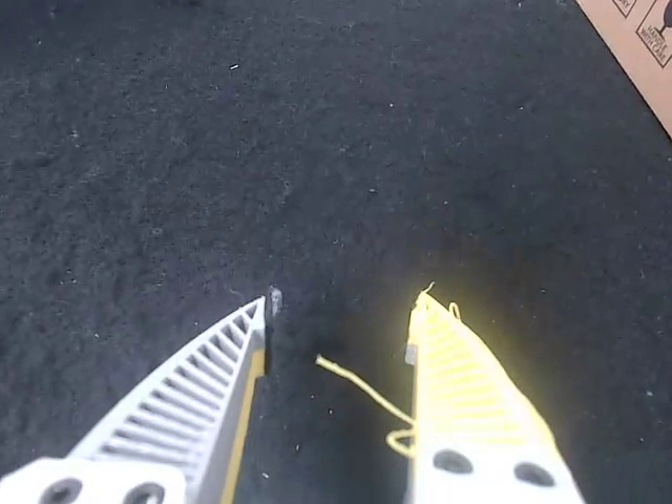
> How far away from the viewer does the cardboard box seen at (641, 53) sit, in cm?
19 cm
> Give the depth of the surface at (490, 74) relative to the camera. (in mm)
208 mm
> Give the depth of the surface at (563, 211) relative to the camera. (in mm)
177 mm
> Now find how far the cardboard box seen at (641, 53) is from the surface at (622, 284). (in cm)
10 cm
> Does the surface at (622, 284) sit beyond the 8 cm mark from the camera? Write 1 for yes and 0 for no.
1
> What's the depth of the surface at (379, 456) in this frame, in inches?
6 in
